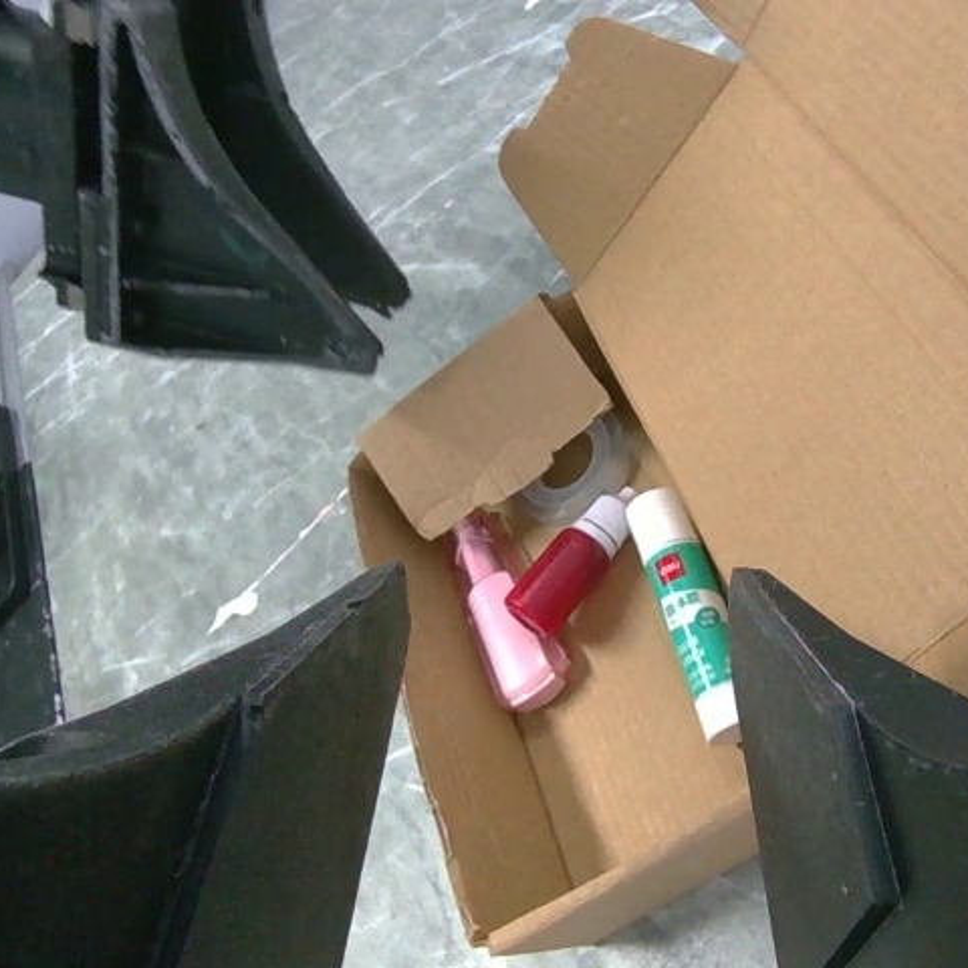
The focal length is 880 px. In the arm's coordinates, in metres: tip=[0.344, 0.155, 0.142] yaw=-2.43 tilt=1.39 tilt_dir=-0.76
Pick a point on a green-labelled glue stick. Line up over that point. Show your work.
Green-labelled glue stick: pixel (672, 553)
Spot straight below the gripper: (813, 735)
Gap right in the picture ~ -0.031 m
Gap up in the picture ~ 0.054 m
Picture right, in the arm's axes = (cos(yaw), sin(yaw)) = (cos(-2.43), sin(-2.43)) = (-0.757, -0.653)
Picture up, in the arm's axes = (-sin(yaw), cos(yaw)) = (0.653, -0.757)
Move = gap right * picture right + gap up * picture up = -0.031 * (-0.757, -0.653) + 0.054 * (0.653, -0.757) = (0.059, -0.021) m
New position = tip + move = (0.344, 0.155) + (0.059, -0.021) = (0.403, 0.134) m
Distance to move = sqrt(0.059**2 + (-0.021)**2) = 0.063 m
Lined up already (within 0.02 m)? 0.063 >= 0.02, so no
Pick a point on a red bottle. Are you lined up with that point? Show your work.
Red bottle: pixel (571, 565)
Spot straight below the gripper: (813, 735)
Gap right in the picture ~ -0.067 m
Gap up in the picture ~ 0.058 m
Picture right, in the arm's axes = (cos(yaw), sin(yaw)) = (cos(-2.43), sin(-2.43)) = (-0.757, -0.653)
Picture up, in the arm's axes = (-sin(yaw), cos(yaw)) = (0.653, -0.757)
Move = gap right * picture right + gap up * picture up = -0.067 * (-0.757, -0.653) + 0.058 * (0.653, -0.757) = (0.089, 0.000) m
New position = tip + move = (0.344, 0.155) + (0.089, 0.000) = (0.433, 0.155) m
Distance to move = sqrt(0.089**2 + 0.000**2) = 0.089 m
Lined up (within 0.02 m)? 0.089 >= 0.02, so no
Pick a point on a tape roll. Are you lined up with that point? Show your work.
Tape roll: pixel (553, 505)
Spot straight below the gripper: (813, 735)
Gap right in the picture ~ -0.081 m
Gap up in the picture ~ 0.088 m
Picture right, in the arm's axes = (cos(yaw), sin(yaw)) = (cos(-2.43), sin(-2.43)) = (-0.757, -0.653)
Picture up, in the arm's axes = (-sin(yaw), cos(yaw)) = (0.653, -0.757)
Move = gap right * picture right + gap up * picture up = -0.081 * (-0.757, -0.653) + 0.088 * (0.653, -0.757) = (0.119, -0.014) m
New position = tip + move = (0.344, 0.155) + (0.119, -0.014) = (0.463, 0.141) m
Distance to move = sqrt(0.119**2 + (-0.014)**2) = 0.120 m
Lined up (within 0.02 m)? 0.120 >= 0.02, so no
